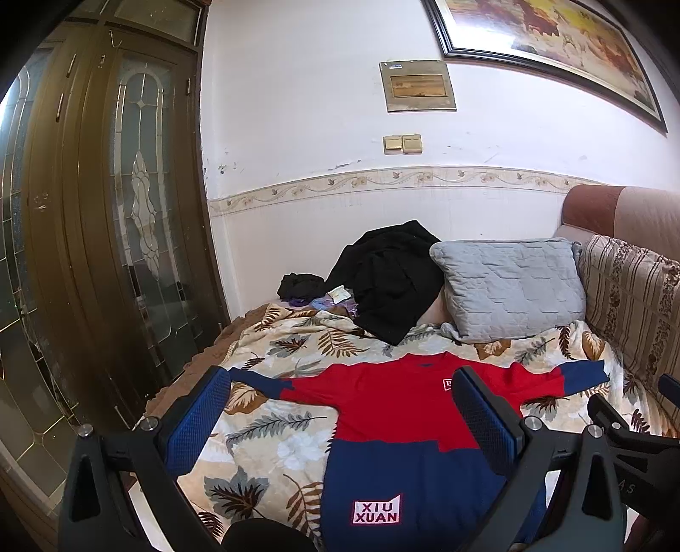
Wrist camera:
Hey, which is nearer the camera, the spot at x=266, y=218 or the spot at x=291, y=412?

the spot at x=291, y=412

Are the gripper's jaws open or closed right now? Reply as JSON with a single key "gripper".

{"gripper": "open"}

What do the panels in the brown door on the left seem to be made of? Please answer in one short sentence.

They seem to be made of decorative glass.

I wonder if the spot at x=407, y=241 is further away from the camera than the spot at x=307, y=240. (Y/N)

N

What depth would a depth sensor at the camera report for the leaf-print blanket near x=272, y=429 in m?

about 0.478 m

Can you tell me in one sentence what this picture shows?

A red and navy long-sleeved top is laid out on a leaf-patterned cover in a room, with pillows and a heap of dark clothing behind it and black gripper jaws in the foreground.

